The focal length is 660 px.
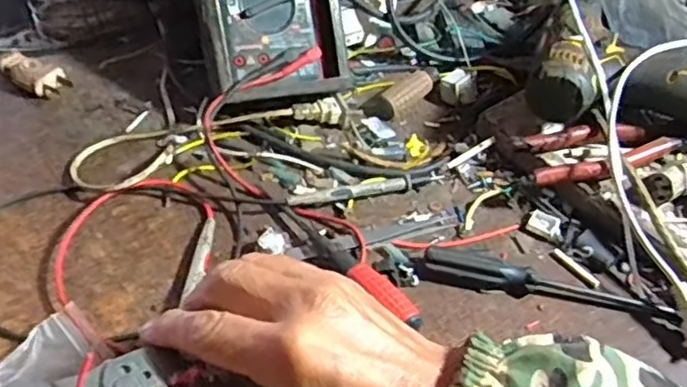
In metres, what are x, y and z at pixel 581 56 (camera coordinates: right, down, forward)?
(0.180, -0.103, 0.489)

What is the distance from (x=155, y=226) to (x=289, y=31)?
0.20 metres

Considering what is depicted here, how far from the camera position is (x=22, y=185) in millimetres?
485

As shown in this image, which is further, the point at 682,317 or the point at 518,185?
the point at 518,185

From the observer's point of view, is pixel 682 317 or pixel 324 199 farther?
pixel 324 199

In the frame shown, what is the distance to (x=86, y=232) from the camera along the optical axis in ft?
1.50

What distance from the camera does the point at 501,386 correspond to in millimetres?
291

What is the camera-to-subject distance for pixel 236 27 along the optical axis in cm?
53.5

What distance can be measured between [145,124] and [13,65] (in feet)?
0.39

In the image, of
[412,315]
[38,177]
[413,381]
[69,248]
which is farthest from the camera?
[38,177]

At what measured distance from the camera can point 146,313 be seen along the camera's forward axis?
41.2cm

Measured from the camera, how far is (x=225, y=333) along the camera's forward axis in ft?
0.93

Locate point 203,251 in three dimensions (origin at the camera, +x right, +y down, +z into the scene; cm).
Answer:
(-9.1, 3.9, 44.2)

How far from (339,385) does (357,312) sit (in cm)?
3.7

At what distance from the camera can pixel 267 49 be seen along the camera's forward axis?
0.54m

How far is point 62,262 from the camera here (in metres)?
0.43

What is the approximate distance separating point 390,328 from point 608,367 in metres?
0.10

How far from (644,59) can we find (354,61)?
0.859 ft

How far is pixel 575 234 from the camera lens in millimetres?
471

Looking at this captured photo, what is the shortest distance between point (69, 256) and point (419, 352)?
0.25 metres

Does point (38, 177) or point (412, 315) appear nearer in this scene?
point (412, 315)

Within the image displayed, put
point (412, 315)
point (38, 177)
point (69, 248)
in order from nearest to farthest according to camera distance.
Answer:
point (412, 315) < point (69, 248) < point (38, 177)

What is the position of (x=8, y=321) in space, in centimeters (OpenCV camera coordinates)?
(-19.6, 7.7, 40.4)
